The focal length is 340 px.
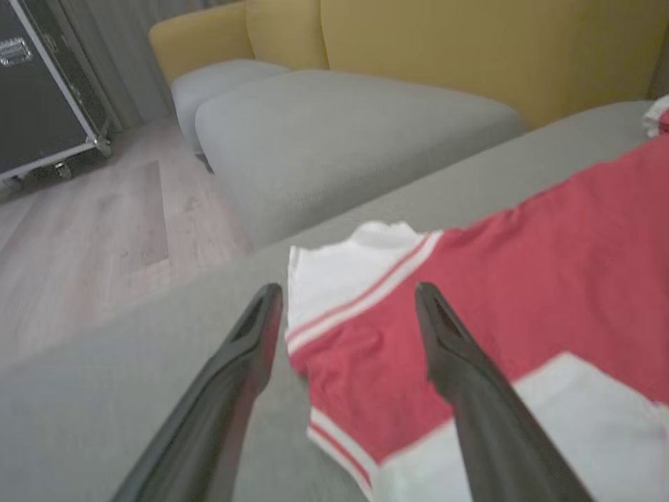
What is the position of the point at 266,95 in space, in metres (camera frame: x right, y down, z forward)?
(-0.202, -0.463, 1.042)

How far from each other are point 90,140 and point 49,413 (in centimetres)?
229.1

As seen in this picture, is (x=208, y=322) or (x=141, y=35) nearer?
(x=208, y=322)

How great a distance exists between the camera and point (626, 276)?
222 mm

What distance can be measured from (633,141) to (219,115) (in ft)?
3.288

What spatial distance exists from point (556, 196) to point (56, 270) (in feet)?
4.946

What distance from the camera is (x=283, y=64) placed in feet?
6.243

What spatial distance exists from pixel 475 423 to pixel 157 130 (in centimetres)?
309.1

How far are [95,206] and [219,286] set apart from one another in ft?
5.475

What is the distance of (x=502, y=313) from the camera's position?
8.58 inches

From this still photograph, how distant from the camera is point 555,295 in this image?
0.219 metres

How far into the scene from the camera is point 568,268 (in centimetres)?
23.6

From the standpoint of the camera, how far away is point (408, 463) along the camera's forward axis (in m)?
0.162

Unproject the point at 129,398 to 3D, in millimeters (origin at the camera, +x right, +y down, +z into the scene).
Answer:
(-144, 104, 237)

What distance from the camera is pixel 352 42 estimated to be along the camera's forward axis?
4.046 feet

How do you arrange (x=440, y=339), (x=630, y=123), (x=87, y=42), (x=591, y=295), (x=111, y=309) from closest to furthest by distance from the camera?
(x=440, y=339)
(x=591, y=295)
(x=630, y=123)
(x=111, y=309)
(x=87, y=42)

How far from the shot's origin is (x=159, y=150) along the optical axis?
7.128ft

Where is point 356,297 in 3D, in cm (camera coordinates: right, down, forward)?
(1.6, 3.4, 25.0)

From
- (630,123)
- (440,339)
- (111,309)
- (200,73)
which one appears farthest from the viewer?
(200,73)

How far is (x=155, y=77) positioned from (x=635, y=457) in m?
3.569

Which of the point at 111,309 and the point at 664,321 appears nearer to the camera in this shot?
the point at 664,321

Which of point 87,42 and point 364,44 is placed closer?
point 364,44

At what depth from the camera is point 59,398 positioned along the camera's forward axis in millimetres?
255
